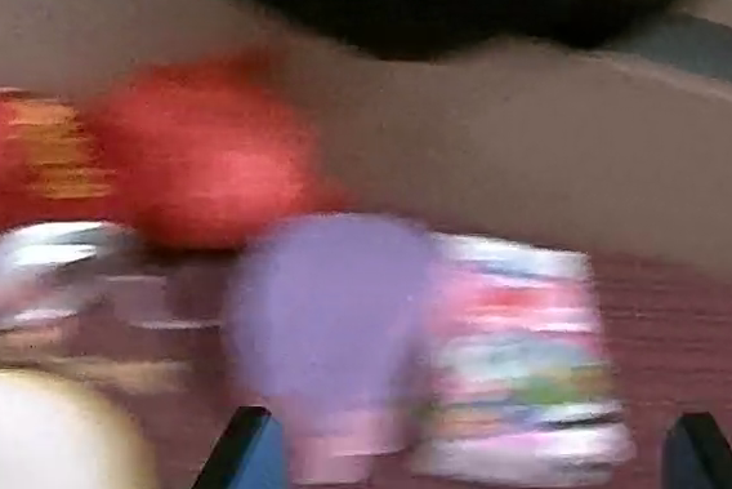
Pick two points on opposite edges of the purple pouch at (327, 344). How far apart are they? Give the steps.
Actual size: about 6.9 cm
Opposite edges: (226, 322), (416, 364)
Size in the image = sqrt((416 - 226)^2 + (364 - 322)^2) = 195 px
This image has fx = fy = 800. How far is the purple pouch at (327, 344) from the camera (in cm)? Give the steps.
Depth = focal length * actual size / size in the image = 800 * 6.9 / 195 = 28.3 cm
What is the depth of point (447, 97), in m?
0.343
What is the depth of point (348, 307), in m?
0.278
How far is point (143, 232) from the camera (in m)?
0.277
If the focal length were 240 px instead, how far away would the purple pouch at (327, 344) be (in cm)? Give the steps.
Depth = focal length * actual size / size in the image = 240 * 6.9 / 195 = 8.5 cm
